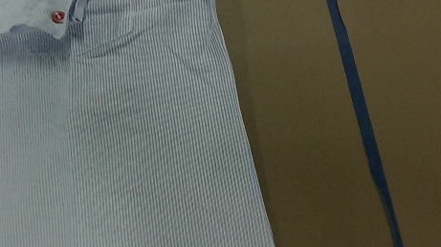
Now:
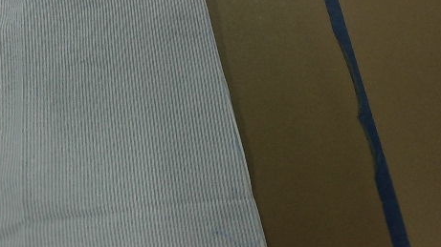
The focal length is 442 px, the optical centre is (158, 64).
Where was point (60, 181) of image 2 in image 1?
out of view
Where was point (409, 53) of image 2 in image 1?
out of view
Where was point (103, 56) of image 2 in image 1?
[149, 187]
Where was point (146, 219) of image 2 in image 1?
out of view
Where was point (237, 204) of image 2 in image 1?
out of view
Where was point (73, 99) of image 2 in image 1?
[121, 231]
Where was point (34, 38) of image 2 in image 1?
[81, 165]
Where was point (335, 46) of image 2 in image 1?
[372, 188]
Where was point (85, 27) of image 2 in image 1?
[130, 154]
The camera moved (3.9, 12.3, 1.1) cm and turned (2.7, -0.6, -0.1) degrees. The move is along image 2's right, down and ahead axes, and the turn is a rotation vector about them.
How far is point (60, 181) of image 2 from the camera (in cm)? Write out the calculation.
Same point in image 1: out of view, so can't triangulate
Estimated depth ≈ 31.4 cm
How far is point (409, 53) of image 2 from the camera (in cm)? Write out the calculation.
Same point in image 1: out of view, so can't triangulate
Estimated depth ≈ 30.6 cm
